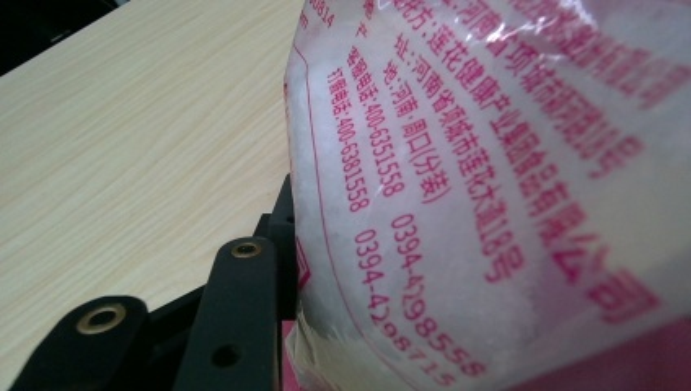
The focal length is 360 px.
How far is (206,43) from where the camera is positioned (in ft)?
0.964

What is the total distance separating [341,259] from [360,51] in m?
0.053

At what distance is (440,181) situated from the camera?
0.205 feet

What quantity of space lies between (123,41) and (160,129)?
0.503 ft

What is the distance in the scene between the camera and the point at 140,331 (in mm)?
61

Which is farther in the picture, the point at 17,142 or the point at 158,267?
the point at 17,142

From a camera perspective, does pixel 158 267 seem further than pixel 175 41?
No

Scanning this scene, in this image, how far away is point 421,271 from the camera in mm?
59

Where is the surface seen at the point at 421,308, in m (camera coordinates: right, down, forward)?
(0.012, 0.018, 0.058)

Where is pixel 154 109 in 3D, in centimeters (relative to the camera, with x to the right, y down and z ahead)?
(-14.1, -6.3, 25.8)

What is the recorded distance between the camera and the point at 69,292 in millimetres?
188

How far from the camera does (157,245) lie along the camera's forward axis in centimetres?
19.2

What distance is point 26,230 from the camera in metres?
0.220

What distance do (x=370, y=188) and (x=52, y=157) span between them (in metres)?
0.286

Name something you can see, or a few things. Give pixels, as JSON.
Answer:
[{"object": "pouch", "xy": [489, 202]}]

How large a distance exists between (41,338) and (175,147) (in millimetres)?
124

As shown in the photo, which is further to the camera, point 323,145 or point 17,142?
point 17,142

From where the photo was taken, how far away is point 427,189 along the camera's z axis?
0.208 feet
